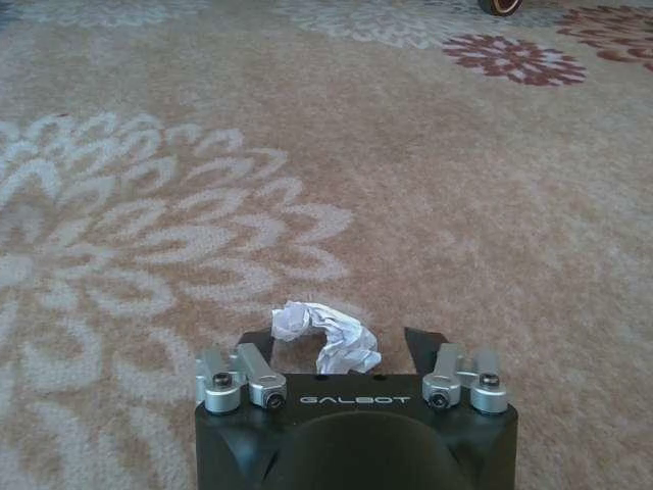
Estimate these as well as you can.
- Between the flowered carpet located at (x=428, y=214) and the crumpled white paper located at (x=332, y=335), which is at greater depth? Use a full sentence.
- Looking at the flowered carpet located at (x=428, y=214) and the crumpled white paper located at (x=332, y=335), the one further back is the flowered carpet.
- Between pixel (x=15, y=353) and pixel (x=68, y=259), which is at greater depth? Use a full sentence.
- Looking at pixel (x=15, y=353) and pixel (x=68, y=259), the one further back is pixel (x=68, y=259).
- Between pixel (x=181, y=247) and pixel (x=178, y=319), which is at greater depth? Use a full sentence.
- Looking at pixel (x=181, y=247) and pixel (x=178, y=319), the one further back is pixel (x=181, y=247).
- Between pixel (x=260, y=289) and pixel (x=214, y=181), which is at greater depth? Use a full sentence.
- Looking at pixel (x=260, y=289) and pixel (x=214, y=181), the one further back is pixel (x=214, y=181).
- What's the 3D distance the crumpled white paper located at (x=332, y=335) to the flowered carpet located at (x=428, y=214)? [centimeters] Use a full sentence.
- The real-world distance between the crumpled white paper located at (x=332, y=335) and the flowered carpet located at (x=428, y=214) is approximately 14.8 cm.
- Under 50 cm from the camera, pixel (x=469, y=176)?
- Yes.
